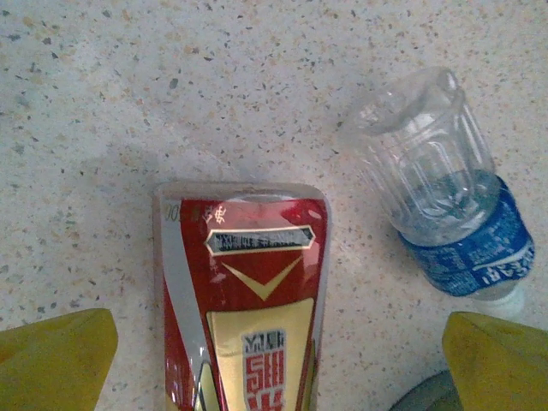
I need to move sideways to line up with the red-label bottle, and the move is 11 millimetres to the left.
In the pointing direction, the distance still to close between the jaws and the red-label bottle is 16 millimetres.
